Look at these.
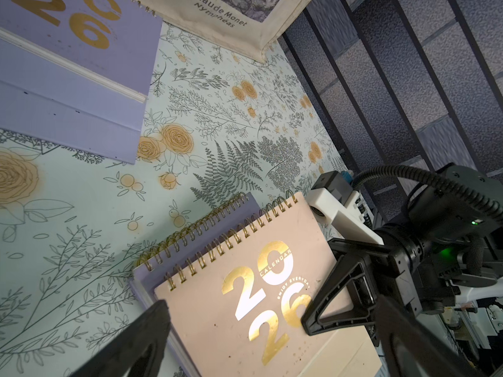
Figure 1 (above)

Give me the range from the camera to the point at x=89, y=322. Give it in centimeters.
Approximately 16.7 centimetres

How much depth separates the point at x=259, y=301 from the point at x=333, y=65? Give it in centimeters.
Approximately 42.5 centimetres

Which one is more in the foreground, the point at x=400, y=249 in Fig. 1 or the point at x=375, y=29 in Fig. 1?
The point at x=400, y=249 in Fig. 1

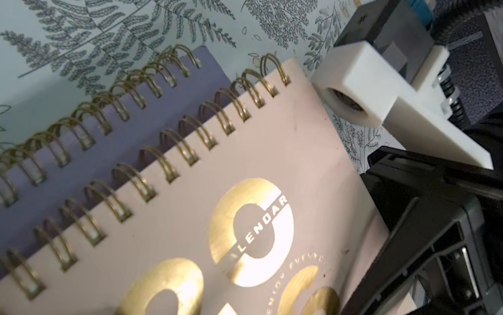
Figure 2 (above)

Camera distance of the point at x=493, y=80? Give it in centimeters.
Approximately 55.0 centimetres

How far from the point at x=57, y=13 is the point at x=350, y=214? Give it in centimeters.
Approximately 15.8 centimetres

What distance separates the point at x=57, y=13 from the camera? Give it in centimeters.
Approximately 15.7 centimetres

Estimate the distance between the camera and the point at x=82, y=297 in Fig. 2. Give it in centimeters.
Approximately 10.5 centimetres

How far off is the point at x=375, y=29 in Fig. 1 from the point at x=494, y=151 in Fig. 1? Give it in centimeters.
Approximately 41.6 centimetres

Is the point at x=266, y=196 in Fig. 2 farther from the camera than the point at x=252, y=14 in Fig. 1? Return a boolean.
False

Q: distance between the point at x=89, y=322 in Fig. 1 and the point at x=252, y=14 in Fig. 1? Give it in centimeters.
Approximately 43.9 centimetres

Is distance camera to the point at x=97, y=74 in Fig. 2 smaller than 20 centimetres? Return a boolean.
True

